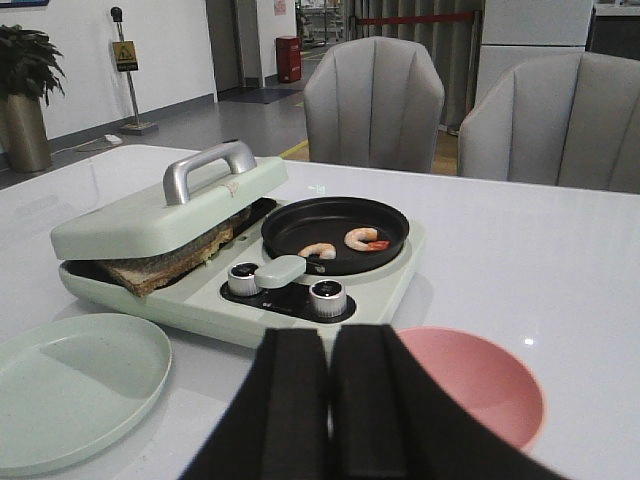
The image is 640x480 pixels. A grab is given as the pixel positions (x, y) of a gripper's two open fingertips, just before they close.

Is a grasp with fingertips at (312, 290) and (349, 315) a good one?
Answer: No

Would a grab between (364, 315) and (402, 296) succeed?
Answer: No

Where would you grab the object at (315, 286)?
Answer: [[306, 320], [351, 290]]

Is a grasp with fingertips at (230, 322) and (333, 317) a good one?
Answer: No

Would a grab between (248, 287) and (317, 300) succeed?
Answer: Yes

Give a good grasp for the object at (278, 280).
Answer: [[239, 303], [320, 280]]

